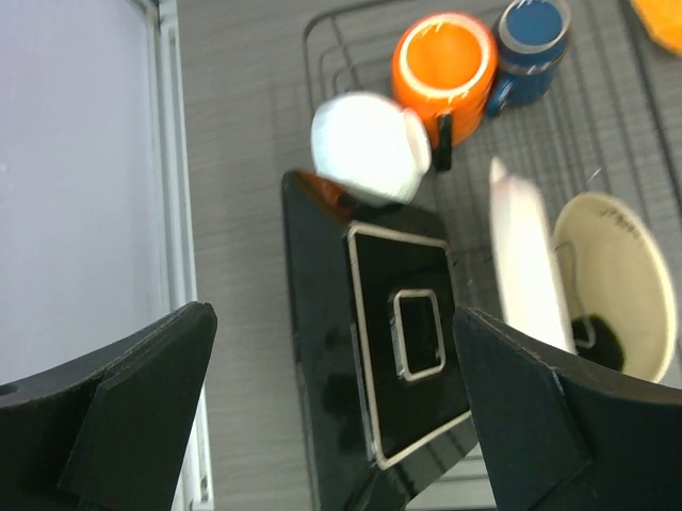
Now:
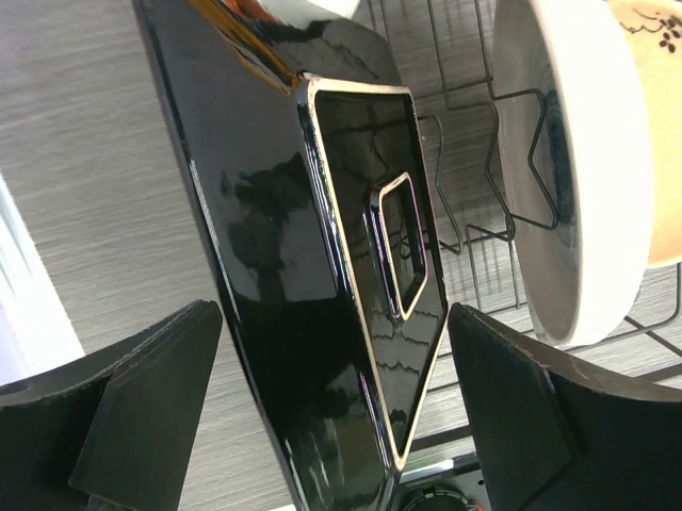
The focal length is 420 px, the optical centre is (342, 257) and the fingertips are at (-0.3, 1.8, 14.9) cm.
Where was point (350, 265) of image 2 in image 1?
[364, 329]
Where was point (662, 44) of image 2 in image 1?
[616, 223]
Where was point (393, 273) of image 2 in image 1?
[402, 344]
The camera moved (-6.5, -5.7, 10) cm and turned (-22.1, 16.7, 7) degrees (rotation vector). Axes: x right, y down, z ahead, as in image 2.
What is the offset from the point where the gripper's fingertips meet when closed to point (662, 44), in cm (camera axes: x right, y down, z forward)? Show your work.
Match in image 1: (616, 223)
Lens distortion: small
Corrected for the turn = (616, 223) rotated by (22.1, -16.7, -7) degrees = (471, 35)
Shift in x = 471 − 662 = -191 px
Pixels from centre = 471 − 342 = 129 px
Depth = (focal length × move right − pixels from centre × move ahead) ÷ shift = (420 × (-6.5) − 129 × 10) ÷ (-191) = (-2730 − 1290) ÷ (-191) = -4020 ÷ (-191) = 21.0 cm
Right of the camera ≈ 16.2 cm
Down from the camera ≈ -10.8 cm
Offset = (right, down, depth) − fingertips = (16.2, -10.8, 21.0) − (-0.3, 1.8, 14.9) = (16.5, -12.6, 6.1) cm
Between the fingers? no
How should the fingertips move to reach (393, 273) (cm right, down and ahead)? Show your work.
Match in image 1: (402, 344)
Lens distortion: small
Corrected for the turn = (402, 344) rotated by (22.1, -16.7, -7) degrees = (278, 179)
Shift in x = 278 − 393 = -115 px
Pixels from centre = 278 − 342 = -64 px
Depth = (focal length × move right − pixels from centre × move ahead) ÷ shift = (420 × (-6.5) − (-64) × 10) ÷ (-115) = (-2730 − (-640)) ÷ (-115) = -2090 ÷ (-115) = 18.2 cm
Right of the camera = (x − centre x) × depth ÷ focal length = (393 − 342) × 18.2 ÷ 420 = 2.2 cm
Down from the camera = (y − centre y) × depth ÷ focal length = (273 − 257) × 18.2 ÷ 420 = 0.7 cm
Offset = (right, down, depth) − fingertips = (2.2, 0.7, 18.2) − (-0.3, 1.8, 14.9) = (2.5, -1.1, 3.3) cm
Between the fingers? no
